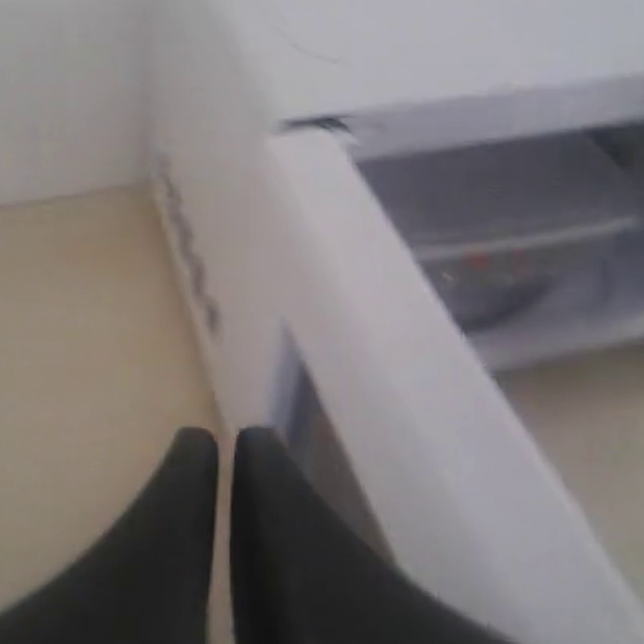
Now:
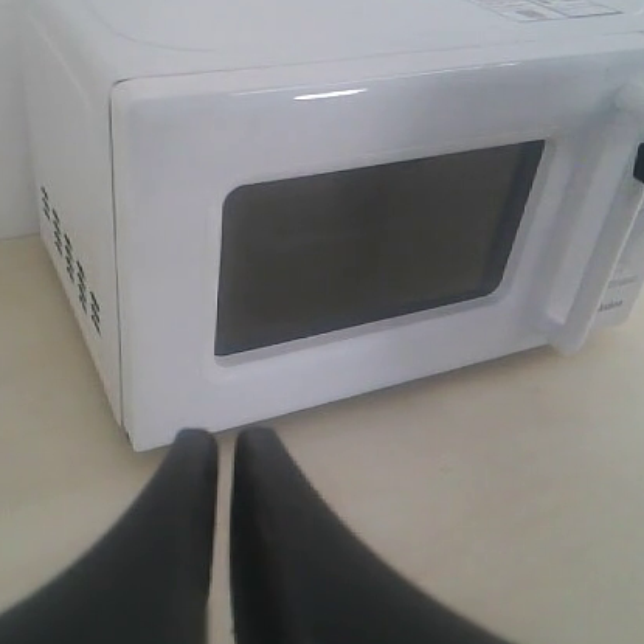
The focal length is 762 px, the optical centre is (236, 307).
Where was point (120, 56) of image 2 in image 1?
[277, 72]
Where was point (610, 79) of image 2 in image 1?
out of view
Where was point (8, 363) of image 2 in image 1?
[120, 348]
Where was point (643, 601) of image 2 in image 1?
out of view
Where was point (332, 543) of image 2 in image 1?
on the gripper
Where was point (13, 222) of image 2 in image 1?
[121, 174]
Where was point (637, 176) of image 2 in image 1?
out of view
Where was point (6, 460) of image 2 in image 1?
[122, 468]
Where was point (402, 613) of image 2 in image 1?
on the gripper
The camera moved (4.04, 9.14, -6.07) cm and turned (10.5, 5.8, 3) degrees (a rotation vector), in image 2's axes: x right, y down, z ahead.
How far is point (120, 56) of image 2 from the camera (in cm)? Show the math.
In image 1: (277, 72)
Lens distortion: small
Without the rotation = (277, 72) rotated by (-10.5, -5.8, -3) degrees = (191, 219)
Disparity in y = 219 - 56 = 163 px
Pixels from centre = 219 - 307 = -88 px
Depth = (focal length * move down - pixels from centre * move ahead) / disparity = (762 * 9.14 - (-88) * (-6.07)) / 163 = (6964.68 - 534.16) / 163 = 6430.52 / 163 = 39.5 cm
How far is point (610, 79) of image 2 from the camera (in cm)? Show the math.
In image 1: out of view, so can't triangulate
Depth by eye ~ 46.2 cm
